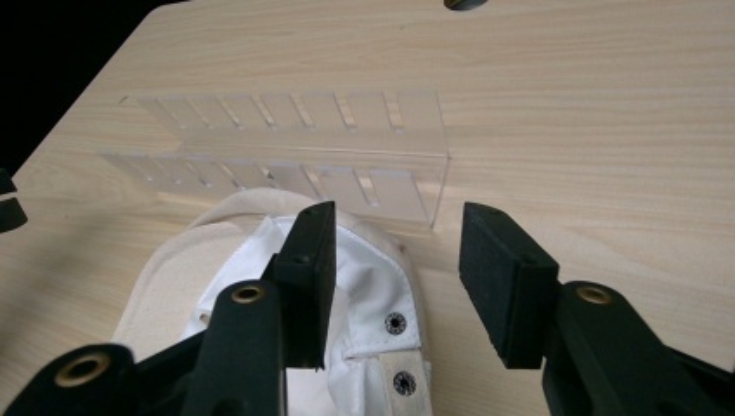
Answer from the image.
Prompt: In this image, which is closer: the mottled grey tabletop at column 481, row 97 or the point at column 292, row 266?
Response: Mottled grey tabletop not visible.

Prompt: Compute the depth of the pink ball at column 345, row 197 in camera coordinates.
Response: No pink ball in view.

